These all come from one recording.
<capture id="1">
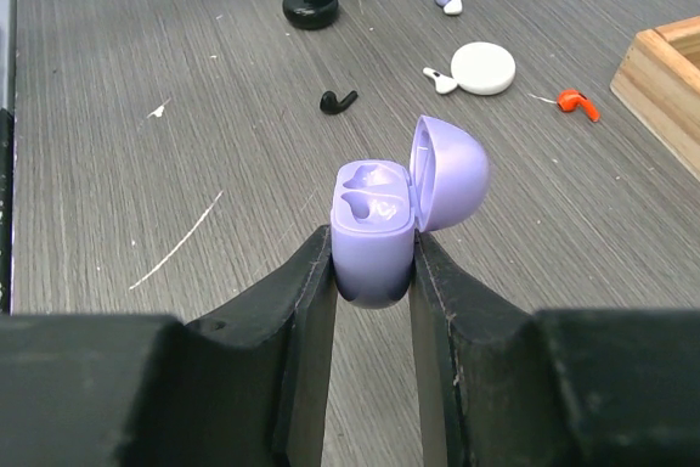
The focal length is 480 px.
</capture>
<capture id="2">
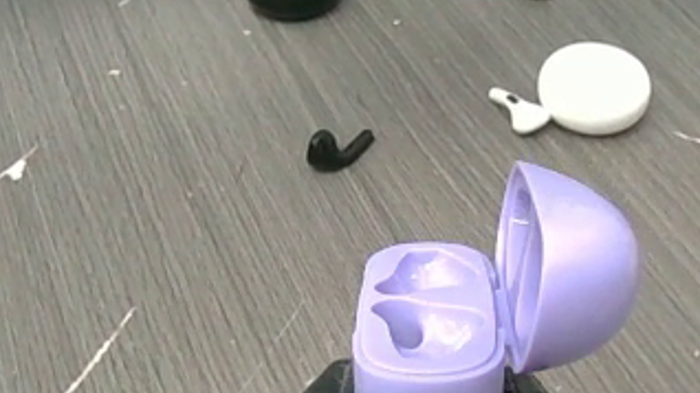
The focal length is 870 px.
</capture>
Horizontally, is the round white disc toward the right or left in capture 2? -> right
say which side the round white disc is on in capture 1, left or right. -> right
